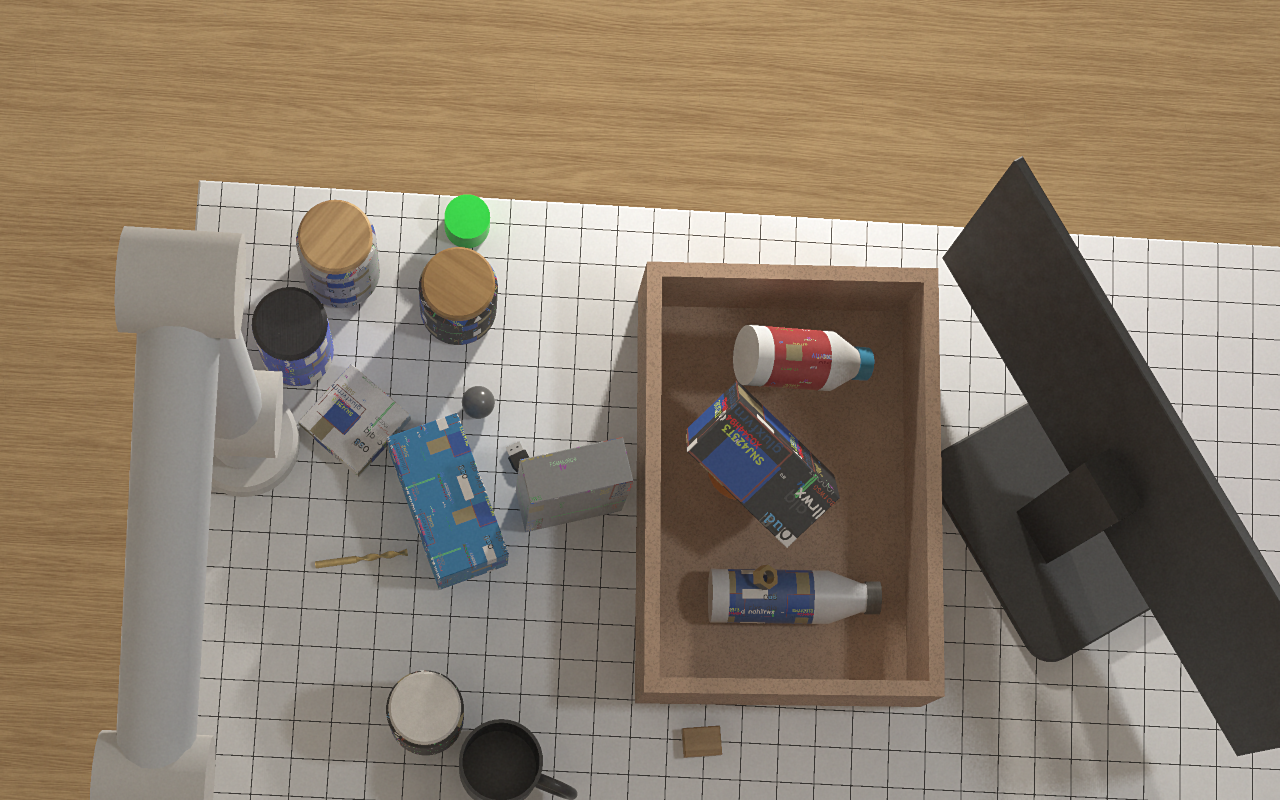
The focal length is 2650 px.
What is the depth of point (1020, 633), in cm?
241.5
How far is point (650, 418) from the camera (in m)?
2.317
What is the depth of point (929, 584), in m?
2.305
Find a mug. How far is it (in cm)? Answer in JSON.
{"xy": [505, 764], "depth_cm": 236.6}
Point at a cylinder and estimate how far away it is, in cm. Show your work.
Pixel: (467, 221)
Endpoints: (467, 194), (467, 247)
Size in pixels = 247 - 194 = 53 px
True size: about 4.9 cm
Depth = focal length * true size / size in pixels = 2650 * 4.9 / 53 = 245.0 cm
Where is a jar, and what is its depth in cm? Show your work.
Pixel: (338, 253)
Endpoints: (299, 258), (377, 249)
Size in pixels = sqrt((377 - 299)^2 + (258 - 249)^2) = 79 px
True size: about 6.8 cm
Depth = focal length * true size / size in pixels = 2650 * 6.8 / 79 = 228.1 cm
